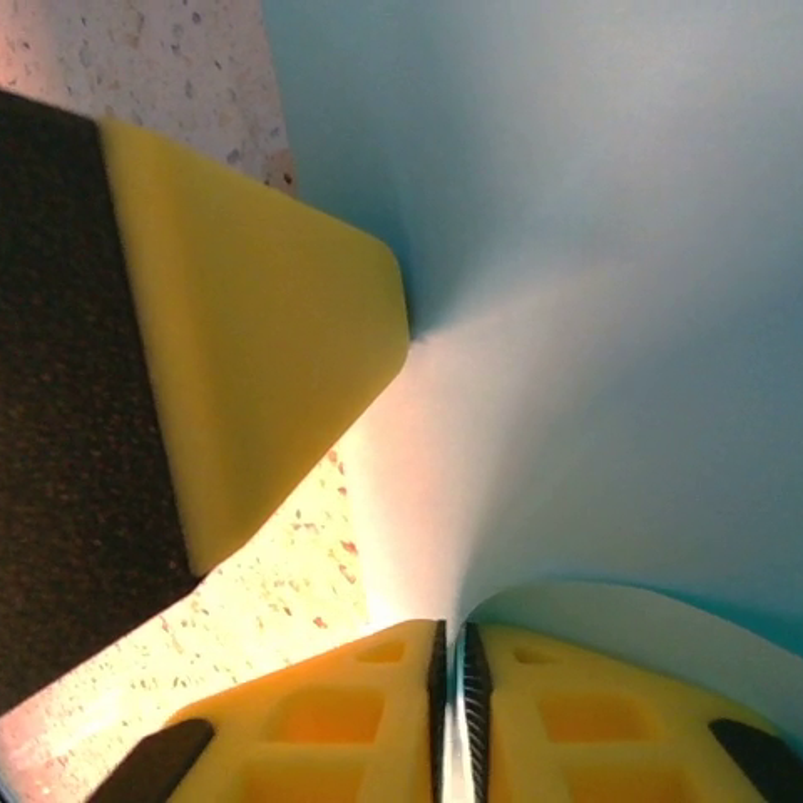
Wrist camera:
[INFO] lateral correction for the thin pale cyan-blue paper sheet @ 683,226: right
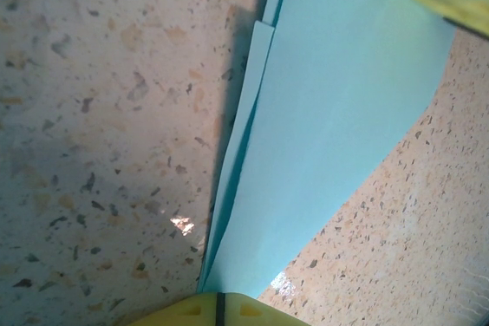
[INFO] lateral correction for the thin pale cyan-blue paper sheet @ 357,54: right
